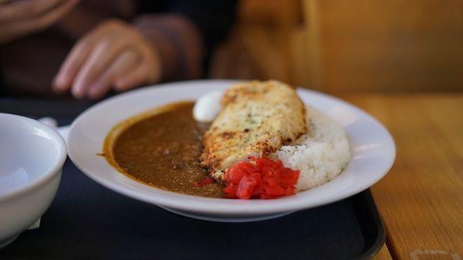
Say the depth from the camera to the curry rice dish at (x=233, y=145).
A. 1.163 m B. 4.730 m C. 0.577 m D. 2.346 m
C
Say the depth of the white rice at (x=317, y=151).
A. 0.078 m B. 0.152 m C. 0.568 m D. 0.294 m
C
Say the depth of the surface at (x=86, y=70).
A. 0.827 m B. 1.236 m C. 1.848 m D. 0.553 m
A
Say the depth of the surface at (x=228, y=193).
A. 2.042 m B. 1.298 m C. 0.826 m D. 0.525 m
D
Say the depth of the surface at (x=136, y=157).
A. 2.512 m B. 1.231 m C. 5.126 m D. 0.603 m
D
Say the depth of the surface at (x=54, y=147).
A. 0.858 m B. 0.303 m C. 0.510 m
C
